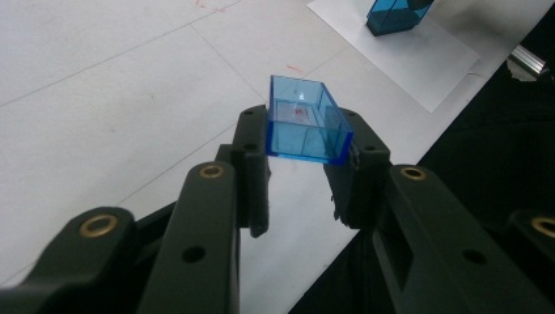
Q: What's the distance from my viewpoint to the surface at [24, 79]?
A: Roughly 17.7 cm.
Q: Camera-to-surface at [420, 199] range?
A: Roughly 7.0 cm.
Q: distance from camera to the surface at [356, 35]?
A: Roughly 25.8 cm.
Q: Along the viewing direction, how far away is the surface at [128, 224]?
A: Roughly 6.2 cm.
